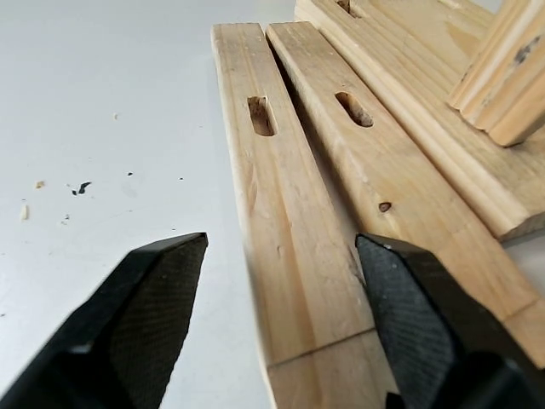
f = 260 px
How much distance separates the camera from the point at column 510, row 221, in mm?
roughly 94mm

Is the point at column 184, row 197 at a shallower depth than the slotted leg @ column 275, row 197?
no

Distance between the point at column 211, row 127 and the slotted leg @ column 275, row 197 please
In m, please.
roughly 0.084m

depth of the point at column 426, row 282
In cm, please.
roughly 6.0cm

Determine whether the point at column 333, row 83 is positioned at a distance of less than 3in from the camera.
no

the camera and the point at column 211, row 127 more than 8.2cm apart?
yes

